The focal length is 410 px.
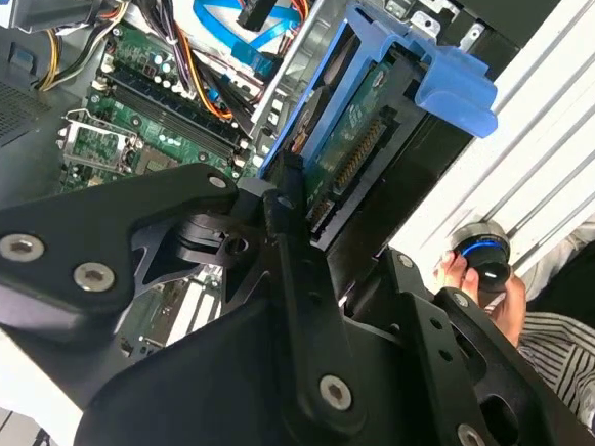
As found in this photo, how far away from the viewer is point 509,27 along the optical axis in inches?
8.08

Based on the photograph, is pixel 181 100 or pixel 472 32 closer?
pixel 472 32

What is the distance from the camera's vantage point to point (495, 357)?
103 millimetres

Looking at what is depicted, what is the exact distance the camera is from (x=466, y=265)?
1.498 feet

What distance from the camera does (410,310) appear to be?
0.097 m

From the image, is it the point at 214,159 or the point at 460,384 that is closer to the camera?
the point at 460,384

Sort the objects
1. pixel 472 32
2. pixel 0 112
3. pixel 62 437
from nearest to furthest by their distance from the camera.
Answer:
pixel 62 437, pixel 472 32, pixel 0 112

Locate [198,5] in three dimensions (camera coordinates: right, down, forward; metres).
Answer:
(-0.056, -0.123, 0.226)

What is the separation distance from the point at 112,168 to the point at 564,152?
0.479 metres

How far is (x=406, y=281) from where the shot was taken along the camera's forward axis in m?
0.114

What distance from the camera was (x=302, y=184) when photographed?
0.444ft

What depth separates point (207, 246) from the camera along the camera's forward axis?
106 mm

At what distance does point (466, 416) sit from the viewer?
0.071 m

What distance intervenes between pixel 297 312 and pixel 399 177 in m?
0.058

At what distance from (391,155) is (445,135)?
0.015 m

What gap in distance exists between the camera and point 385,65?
115 mm

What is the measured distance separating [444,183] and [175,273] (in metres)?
0.401

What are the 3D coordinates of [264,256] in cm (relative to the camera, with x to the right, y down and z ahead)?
(-0.8, 0.8, 9.9)

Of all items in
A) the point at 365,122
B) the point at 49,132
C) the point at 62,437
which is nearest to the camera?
the point at 62,437

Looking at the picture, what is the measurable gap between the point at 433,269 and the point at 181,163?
332 millimetres

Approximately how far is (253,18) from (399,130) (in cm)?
12.9

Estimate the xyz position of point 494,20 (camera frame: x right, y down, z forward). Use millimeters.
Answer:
(100, -103, 204)

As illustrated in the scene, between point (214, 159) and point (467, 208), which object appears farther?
point (467, 208)
